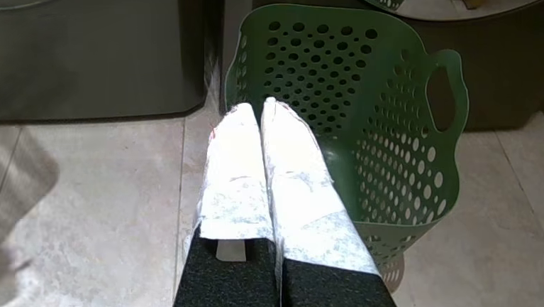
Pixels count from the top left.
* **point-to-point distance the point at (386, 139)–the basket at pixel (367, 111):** 0.08 metres
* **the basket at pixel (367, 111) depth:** 0.85 metres
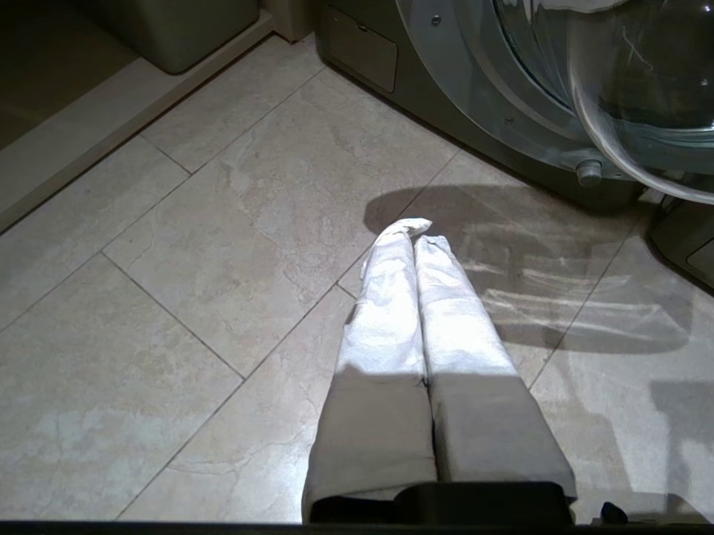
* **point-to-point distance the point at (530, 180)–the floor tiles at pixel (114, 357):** 0.78 metres
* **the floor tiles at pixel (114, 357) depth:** 0.76 metres
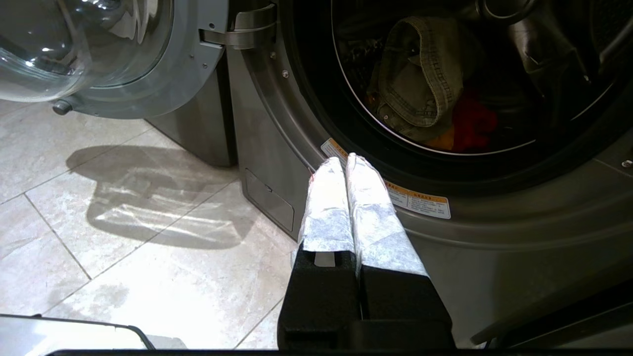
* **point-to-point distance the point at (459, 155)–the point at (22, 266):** 0.94 metres
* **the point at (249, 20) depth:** 0.46 metres
